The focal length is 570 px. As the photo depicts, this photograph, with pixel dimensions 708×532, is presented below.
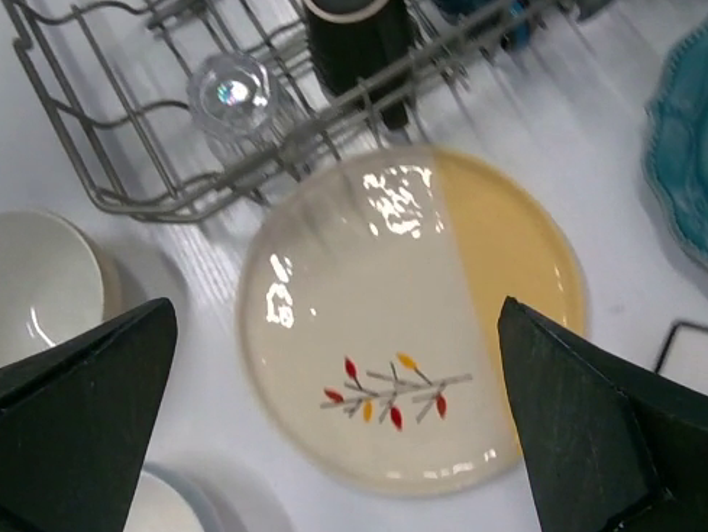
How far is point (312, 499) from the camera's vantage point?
1.161 ft

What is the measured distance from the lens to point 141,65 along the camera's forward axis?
1.294 feet

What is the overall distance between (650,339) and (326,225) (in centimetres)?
20.6

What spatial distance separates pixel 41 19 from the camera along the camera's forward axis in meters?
0.404

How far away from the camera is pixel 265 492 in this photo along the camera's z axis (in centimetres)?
35.8

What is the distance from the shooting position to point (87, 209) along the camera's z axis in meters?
0.391

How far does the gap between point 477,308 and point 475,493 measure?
0.357ft

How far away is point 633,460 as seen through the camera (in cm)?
7.8

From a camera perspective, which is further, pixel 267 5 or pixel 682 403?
pixel 267 5

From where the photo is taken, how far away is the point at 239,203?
376 mm

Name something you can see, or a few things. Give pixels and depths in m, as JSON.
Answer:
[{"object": "yellow-cream plate", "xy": [409, 319], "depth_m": 0.349}]

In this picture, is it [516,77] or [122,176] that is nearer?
[516,77]

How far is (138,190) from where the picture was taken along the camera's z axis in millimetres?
387

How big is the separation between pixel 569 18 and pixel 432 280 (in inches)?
7.52

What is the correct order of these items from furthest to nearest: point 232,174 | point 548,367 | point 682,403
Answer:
point 232,174
point 548,367
point 682,403

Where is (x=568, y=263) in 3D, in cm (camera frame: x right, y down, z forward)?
(12.7, -0.2, 33.7)

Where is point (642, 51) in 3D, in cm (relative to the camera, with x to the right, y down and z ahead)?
(18.1, -13.5, 35.1)

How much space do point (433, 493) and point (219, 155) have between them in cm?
25.0
